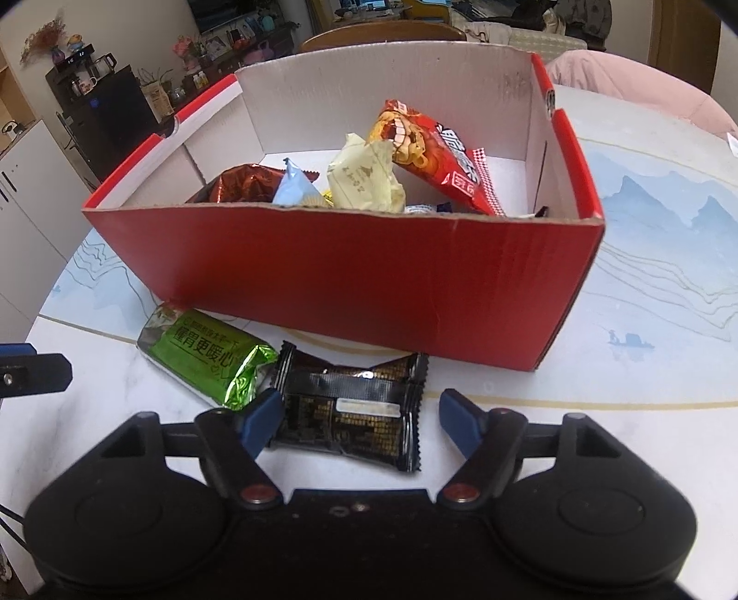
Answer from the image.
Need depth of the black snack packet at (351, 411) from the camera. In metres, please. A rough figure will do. About 0.15 m.
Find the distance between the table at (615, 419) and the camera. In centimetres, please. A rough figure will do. About 14 cm.
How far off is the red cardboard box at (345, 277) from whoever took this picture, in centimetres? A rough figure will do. About 13 cm.
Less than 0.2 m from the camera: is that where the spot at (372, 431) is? yep
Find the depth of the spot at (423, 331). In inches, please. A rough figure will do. I'd estimate 6 in.
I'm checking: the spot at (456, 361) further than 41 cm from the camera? nope
